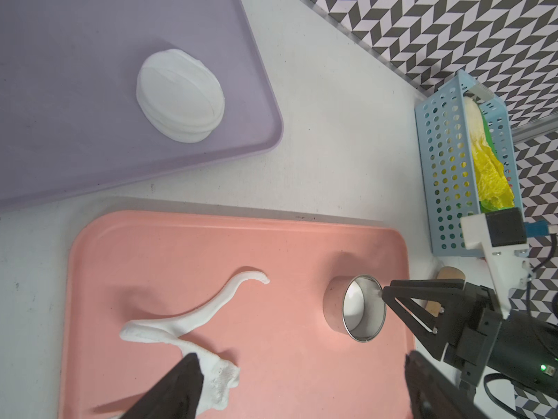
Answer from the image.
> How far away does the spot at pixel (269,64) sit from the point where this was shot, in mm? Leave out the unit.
314
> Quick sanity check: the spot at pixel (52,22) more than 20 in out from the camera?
nope
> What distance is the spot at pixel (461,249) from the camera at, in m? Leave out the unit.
0.370
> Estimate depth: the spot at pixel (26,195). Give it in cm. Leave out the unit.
17.3
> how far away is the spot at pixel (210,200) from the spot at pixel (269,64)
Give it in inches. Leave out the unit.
7.6
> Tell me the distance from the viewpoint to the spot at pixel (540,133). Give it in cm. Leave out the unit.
61.1
